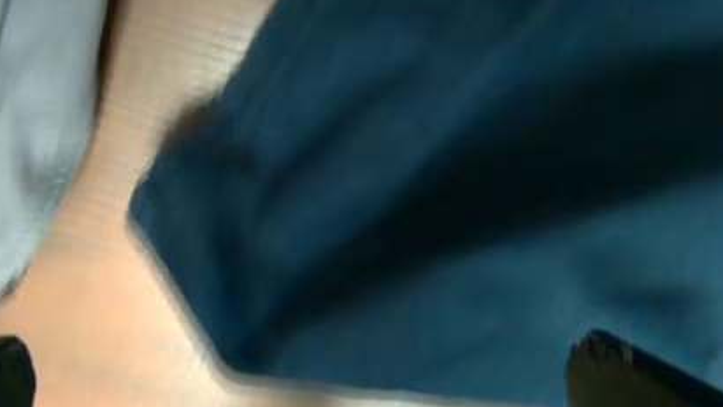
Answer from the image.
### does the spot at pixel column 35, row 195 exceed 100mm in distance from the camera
yep

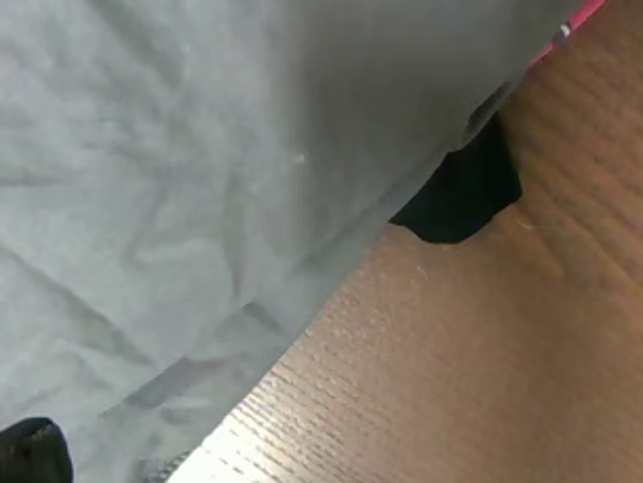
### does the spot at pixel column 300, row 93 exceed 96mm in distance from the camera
yep

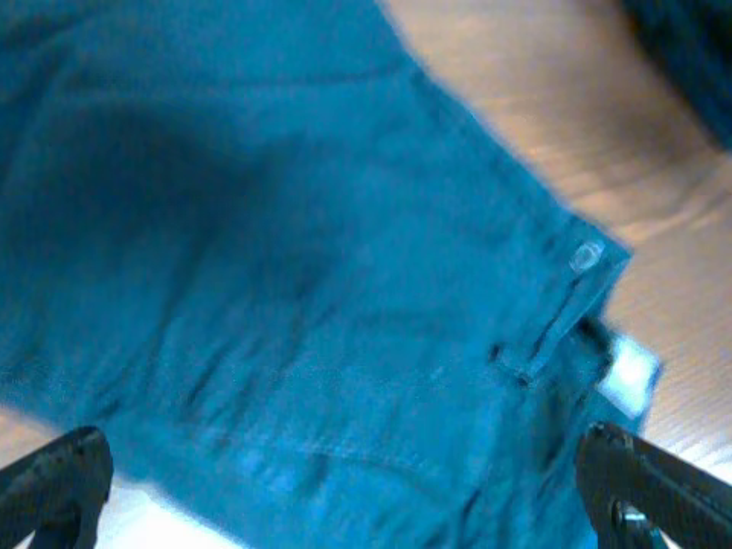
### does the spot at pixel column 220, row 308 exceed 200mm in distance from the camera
yep

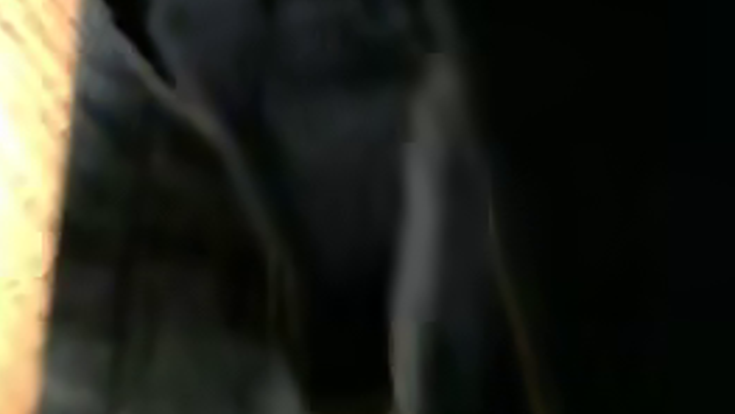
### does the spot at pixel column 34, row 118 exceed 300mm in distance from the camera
nope

